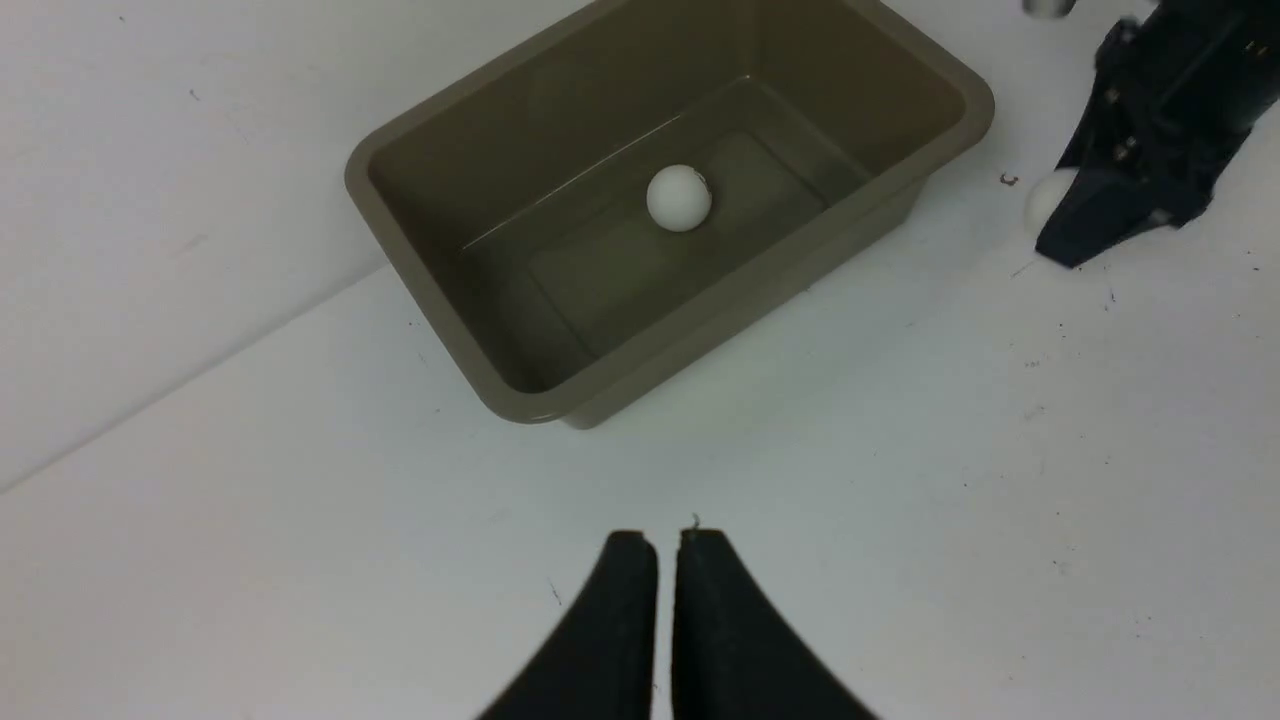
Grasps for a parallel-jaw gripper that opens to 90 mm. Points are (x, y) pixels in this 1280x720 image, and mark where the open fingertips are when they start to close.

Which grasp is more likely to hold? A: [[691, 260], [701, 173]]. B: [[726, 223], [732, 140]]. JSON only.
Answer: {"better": "A", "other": "slips"}

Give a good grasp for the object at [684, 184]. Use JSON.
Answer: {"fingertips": [[629, 204], [735, 230]]}

